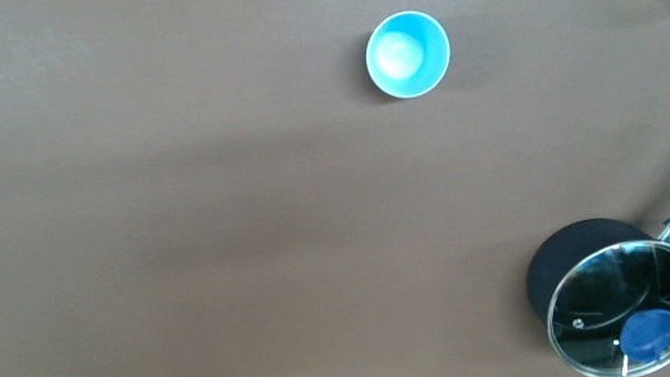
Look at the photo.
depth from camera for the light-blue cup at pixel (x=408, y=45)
~51.4 centimeters.
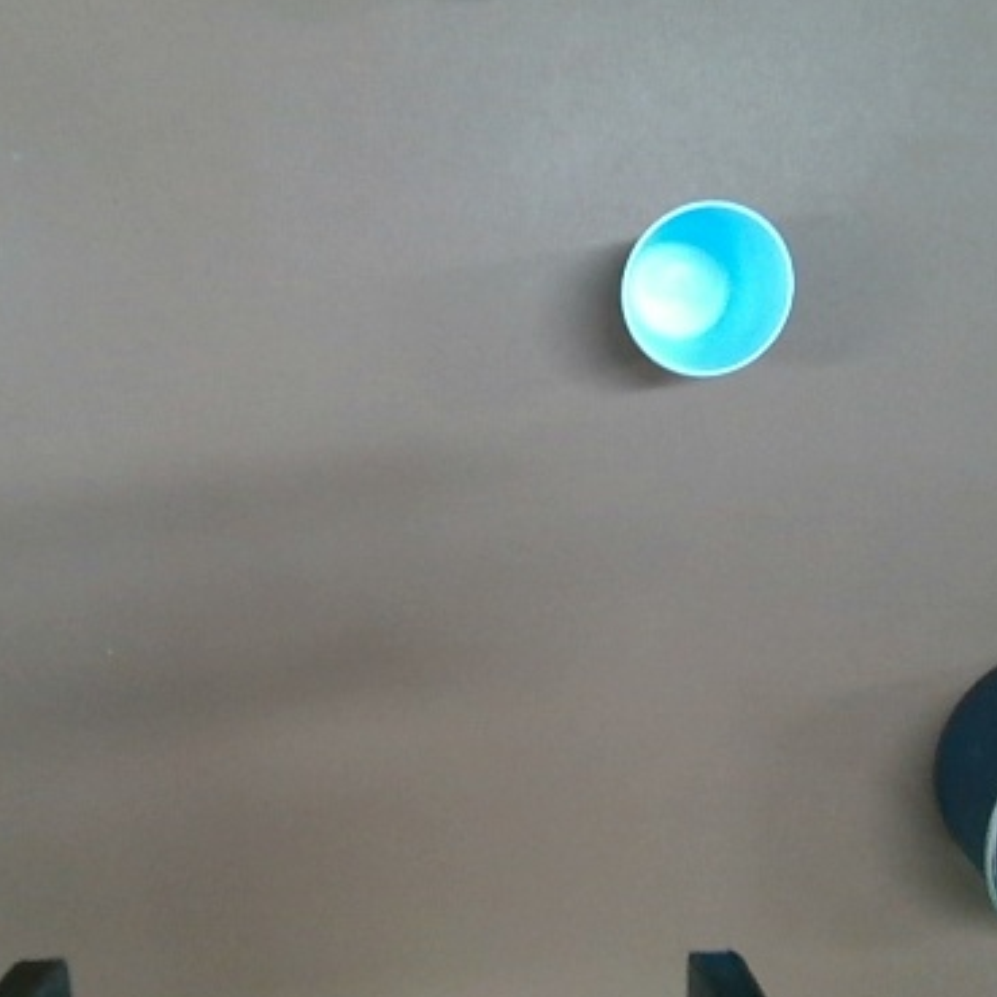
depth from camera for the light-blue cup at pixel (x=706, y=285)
~54.0 centimeters.
